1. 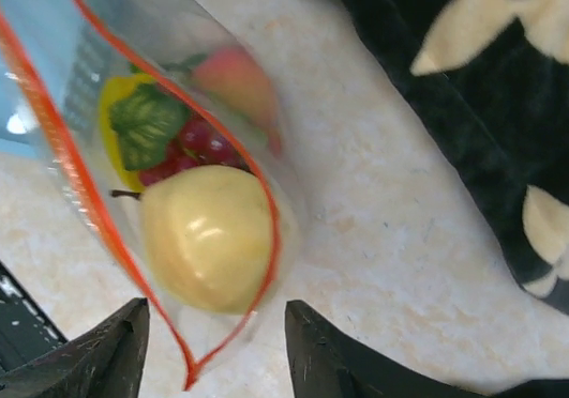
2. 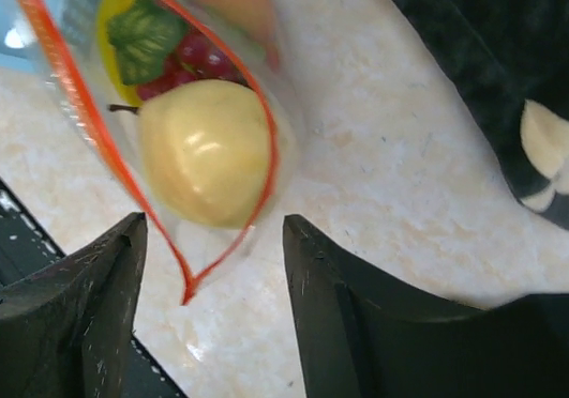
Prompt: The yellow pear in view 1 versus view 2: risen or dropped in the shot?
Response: Dropped.

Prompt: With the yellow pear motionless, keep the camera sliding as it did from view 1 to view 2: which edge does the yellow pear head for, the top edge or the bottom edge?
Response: The top edge.

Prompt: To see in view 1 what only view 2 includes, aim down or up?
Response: Down.

